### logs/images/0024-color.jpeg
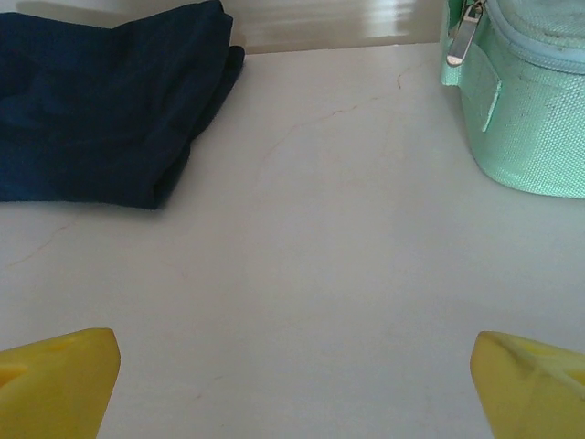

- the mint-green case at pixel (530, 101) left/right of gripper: right
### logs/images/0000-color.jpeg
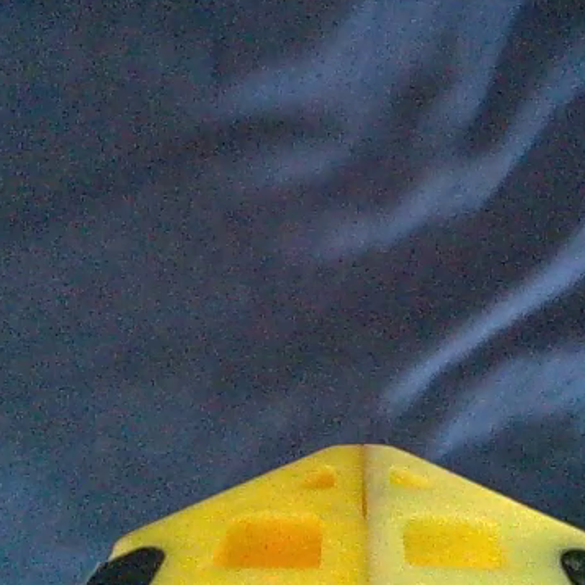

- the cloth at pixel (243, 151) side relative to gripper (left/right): left
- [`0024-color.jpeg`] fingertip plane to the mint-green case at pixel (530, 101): 12 cm
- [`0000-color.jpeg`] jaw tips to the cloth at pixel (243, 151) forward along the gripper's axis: 10 cm
